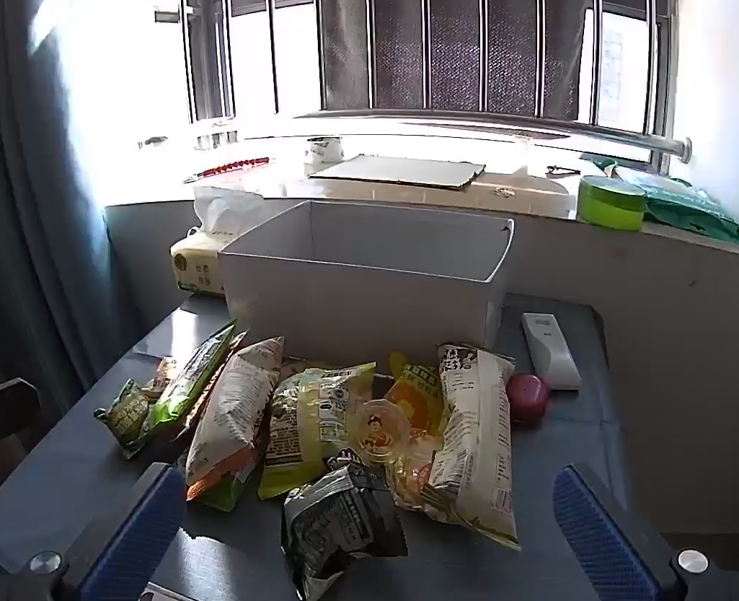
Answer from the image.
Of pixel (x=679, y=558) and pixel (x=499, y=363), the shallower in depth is pixel (x=679, y=558).
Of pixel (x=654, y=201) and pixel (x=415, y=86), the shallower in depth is pixel (x=654, y=201).
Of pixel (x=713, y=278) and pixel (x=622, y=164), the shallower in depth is pixel (x=713, y=278).
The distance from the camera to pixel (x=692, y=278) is 52.3 cm.
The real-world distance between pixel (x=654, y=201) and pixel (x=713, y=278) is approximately 14.6 cm.
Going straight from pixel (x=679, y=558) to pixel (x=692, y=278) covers 62.8 cm.
